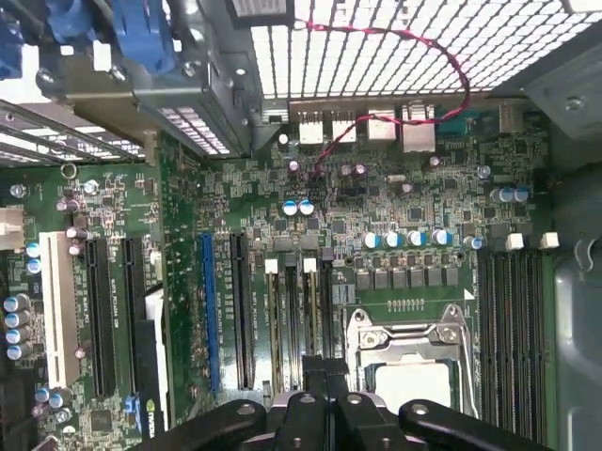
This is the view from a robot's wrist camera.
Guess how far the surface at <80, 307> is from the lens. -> The camera is 21.4cm from the surface at <80, 307>.
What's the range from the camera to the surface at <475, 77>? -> 16.1cm.
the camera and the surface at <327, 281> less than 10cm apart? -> no
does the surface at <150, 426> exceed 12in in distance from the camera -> no
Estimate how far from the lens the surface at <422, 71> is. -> I'd estimate 15.1cm.
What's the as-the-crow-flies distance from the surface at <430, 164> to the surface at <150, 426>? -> approx 18.6cm
